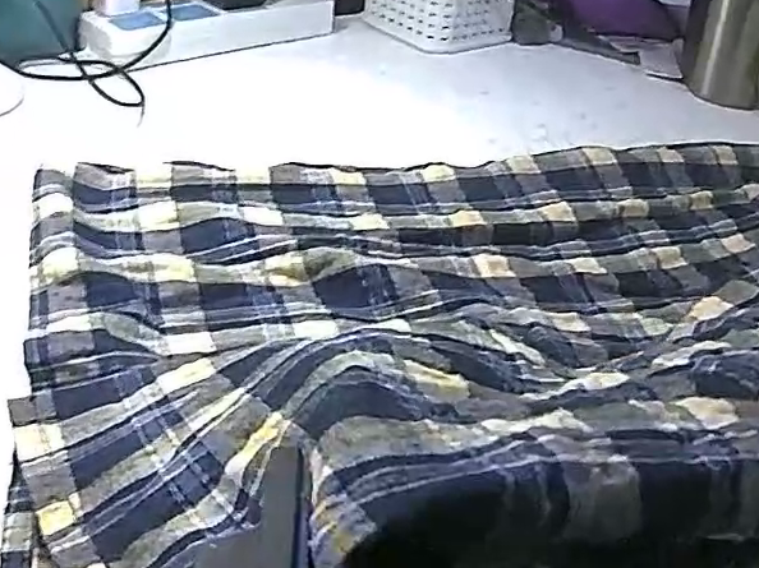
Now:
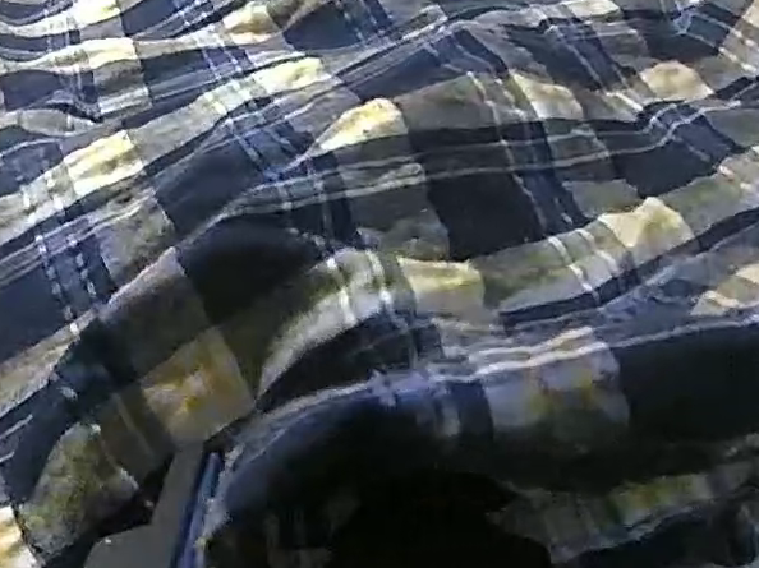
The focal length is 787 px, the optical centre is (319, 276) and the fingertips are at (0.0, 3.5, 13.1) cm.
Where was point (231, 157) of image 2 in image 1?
[273, 392]
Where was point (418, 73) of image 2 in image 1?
[415, 344]
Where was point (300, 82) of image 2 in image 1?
[325, 335]
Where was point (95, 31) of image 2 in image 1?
[157, 239]
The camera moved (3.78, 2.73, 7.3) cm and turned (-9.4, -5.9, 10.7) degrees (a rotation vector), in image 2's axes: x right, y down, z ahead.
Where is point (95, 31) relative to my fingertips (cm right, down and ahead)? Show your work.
In image 1: (157, 239)
Lens distortion: too large to triangulate
Depth by eye ≈ 26.4 cm
Right of the camera ≈ -8.0 cm
Down from the camera ≈ -8.8 cm
Offset = (right, down, depth) - fingertips = (-8.0, -8.8, 26.4) - (0.0, 3.5, 13.1) = (-8.0, -12.3, 13.3) cm
If I closed now, would that point be between the fingertips? no
